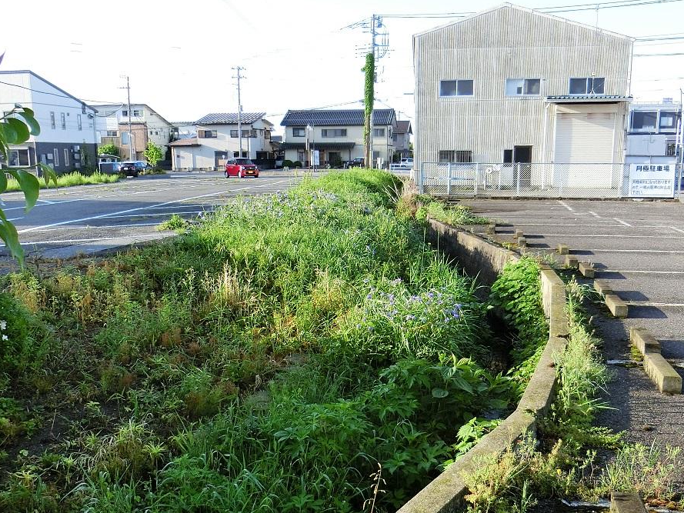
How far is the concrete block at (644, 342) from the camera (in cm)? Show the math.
Edge pixels: (631, 327), (659, 354)
Physical size ≈ 32.0 cm
Size in the image = √((659 − 631)² + (354 − 327)²) = 39 px
Focal length ≈ 690 px
Distance from the camera = focal length × physical size / size in the image = 690 × 32.0 / 39 = 566.2 cm
